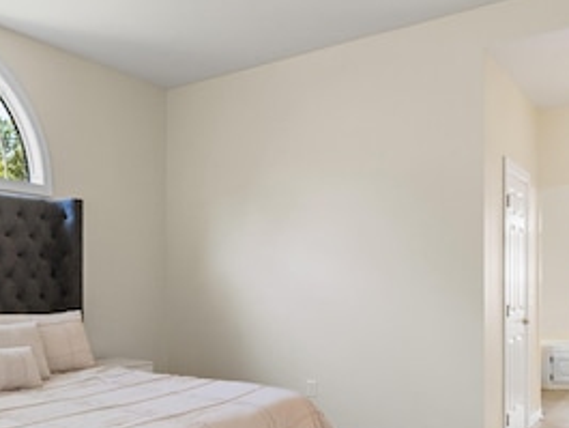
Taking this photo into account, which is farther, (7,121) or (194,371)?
(194,371)

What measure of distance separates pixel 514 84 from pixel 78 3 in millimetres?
3222

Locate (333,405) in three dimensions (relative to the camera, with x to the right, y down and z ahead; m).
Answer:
(0.36, 1.45, 4.58)

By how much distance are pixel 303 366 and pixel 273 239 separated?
1.04 meters

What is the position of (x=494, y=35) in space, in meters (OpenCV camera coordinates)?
(1.27, -1.08, 4.32)

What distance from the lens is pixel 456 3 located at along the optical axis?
14.1 feet

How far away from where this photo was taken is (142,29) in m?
4.37

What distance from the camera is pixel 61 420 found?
2.29 metres

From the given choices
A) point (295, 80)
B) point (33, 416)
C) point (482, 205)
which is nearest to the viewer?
point (33, 416)

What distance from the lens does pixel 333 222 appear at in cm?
475

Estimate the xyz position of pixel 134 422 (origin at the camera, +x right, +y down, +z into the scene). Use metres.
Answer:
(-0.61, 0.84, 2.31)

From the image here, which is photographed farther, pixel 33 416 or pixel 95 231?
pixel 95 231

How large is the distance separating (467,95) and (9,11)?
3032 mm

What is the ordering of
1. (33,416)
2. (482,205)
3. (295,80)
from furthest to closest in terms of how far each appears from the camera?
(295,80)
(482,205)
(33,416)

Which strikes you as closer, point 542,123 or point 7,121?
point 7,121

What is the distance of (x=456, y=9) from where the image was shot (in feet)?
14.4

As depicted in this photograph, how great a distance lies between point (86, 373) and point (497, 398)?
2.80 meters

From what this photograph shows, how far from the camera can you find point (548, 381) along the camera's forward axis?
7864 millimetres

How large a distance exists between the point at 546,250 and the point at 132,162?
588 centimetres

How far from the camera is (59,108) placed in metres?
4.63

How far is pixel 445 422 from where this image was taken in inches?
164

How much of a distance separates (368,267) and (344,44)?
1.65 m

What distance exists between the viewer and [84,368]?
3704 millimetres
